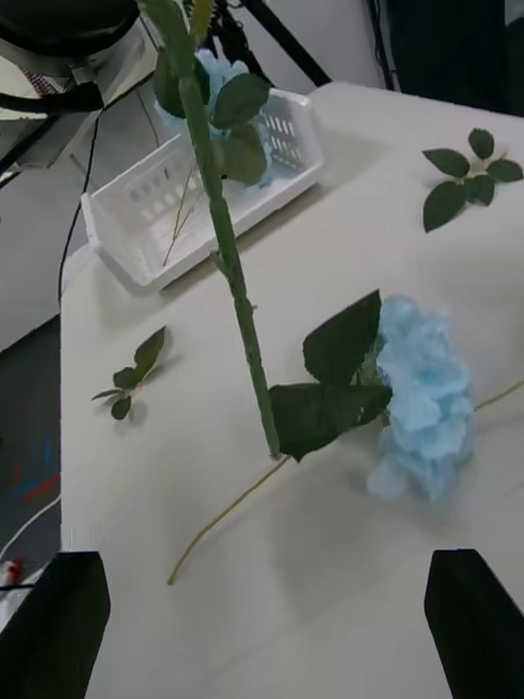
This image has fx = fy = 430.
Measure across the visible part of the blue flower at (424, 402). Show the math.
True size ≈ 12.6 cm
Edge pixels: (418, 485), (431, 314)
Apparent size = √((431 − 418)² + (485 − 314)²) = 171 px
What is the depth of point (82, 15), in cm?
17.0
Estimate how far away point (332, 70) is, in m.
2.275
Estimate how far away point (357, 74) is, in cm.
233.1
